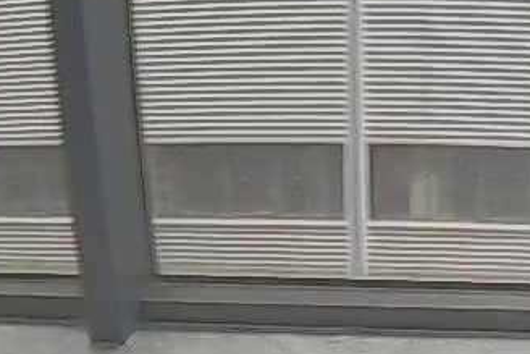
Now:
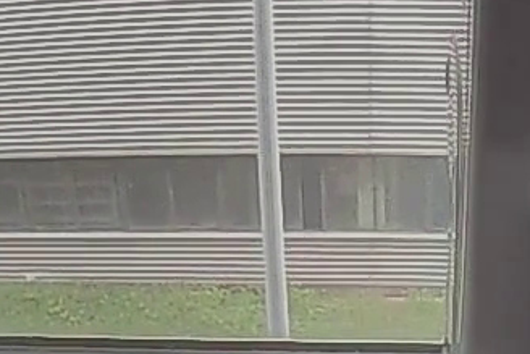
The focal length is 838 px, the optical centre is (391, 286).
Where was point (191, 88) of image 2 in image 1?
[389, 55]
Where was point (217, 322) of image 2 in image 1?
[395, 263]
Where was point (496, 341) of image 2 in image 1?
out of view
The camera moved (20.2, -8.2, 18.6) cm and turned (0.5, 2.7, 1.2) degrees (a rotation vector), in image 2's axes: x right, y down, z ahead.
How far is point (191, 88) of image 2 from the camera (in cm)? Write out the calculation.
Same point in image 1: (389, 55)
Lens distortion: too large to triangulate
Estimated depth: about 111.4 cm
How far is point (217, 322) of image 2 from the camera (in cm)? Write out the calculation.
Same point in image 1: (395, 263)
Lens distortion: small
Without the rotation = (395, 263) rotated by (-0.5, -2.7, -1.2) degrees = (355, 271)
Disparity in x = 355 - 217 = 138 px
Pixels from centre = 355 - 391 = -36 px
Depth = (focal length * move right - pixels from centre * move ahead) / disparity = (838 * 20.2 - (-36) * 18.6) / 138 = (16927.6 - (-669.6)) / 138 = 17597.2 / 138 = 127.5 cm
